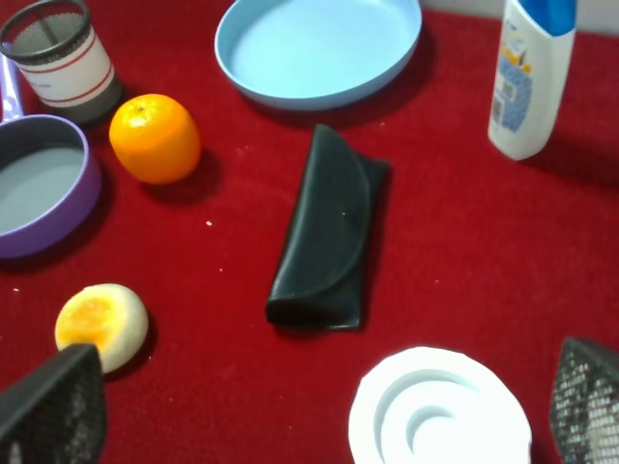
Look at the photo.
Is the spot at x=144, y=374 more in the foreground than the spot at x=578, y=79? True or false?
true
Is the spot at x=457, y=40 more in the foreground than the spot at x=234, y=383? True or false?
false
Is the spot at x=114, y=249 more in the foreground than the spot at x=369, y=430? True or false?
false
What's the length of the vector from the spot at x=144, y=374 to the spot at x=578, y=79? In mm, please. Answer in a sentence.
In the real scene, the spot at x=144, y=374 and the spot at x=578, y=79 are separated by 454 millimetres, point to point.
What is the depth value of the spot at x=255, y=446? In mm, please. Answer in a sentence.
The image puts the spot at x=255, y=446 at a depth of 400 millimetres.
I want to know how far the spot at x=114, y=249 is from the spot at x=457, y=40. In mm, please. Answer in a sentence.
As the crow flies, the spot at x=114, y=249 to the spot at x=457, y=40 is 388 millimetres.
